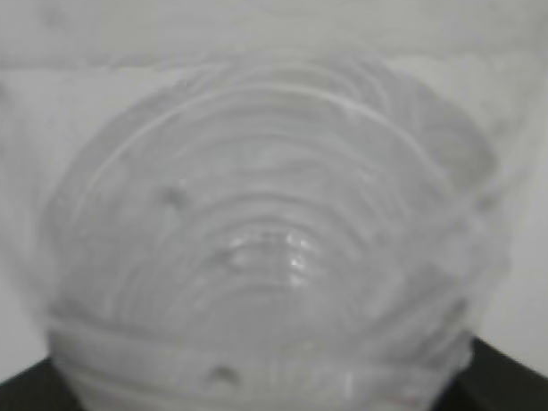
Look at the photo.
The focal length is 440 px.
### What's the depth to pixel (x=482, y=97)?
0.326 m.

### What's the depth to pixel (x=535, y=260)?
0.220 m.

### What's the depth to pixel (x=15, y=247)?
0.286 m.

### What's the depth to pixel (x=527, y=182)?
0.259 m.

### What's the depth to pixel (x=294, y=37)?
0.403 m.

